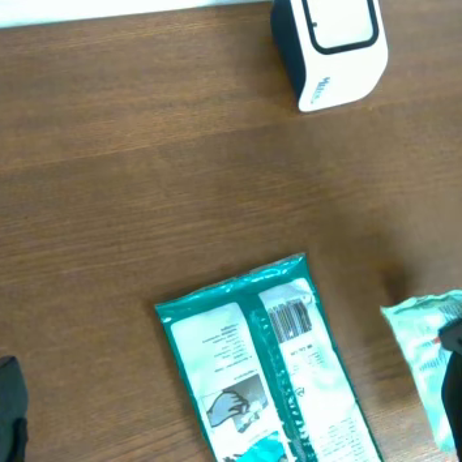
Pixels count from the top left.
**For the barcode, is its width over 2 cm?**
Yes.

